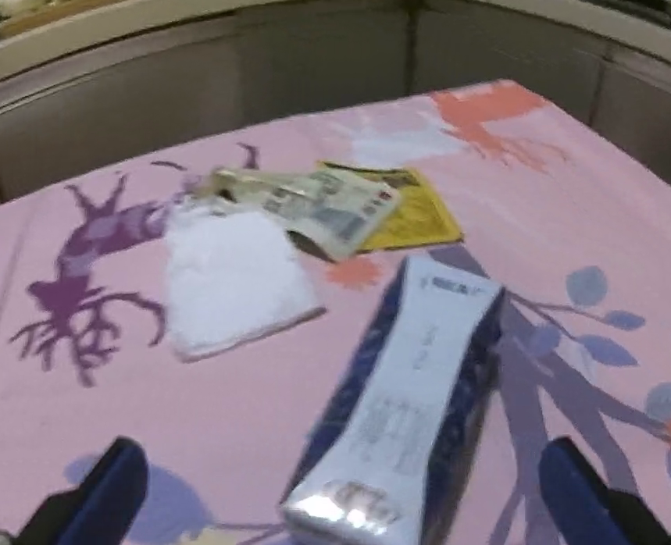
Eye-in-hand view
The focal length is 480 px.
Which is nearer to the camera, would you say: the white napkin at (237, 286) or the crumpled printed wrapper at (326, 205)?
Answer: white napkin
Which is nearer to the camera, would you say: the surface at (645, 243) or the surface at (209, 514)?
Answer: surface at (209, 514)
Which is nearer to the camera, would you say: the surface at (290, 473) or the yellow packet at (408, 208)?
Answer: surface at (290, 473)
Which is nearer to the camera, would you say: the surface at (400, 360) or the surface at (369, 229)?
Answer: surface at (400, 360)
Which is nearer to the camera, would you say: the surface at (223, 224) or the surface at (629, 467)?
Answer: surface at (629, 467)
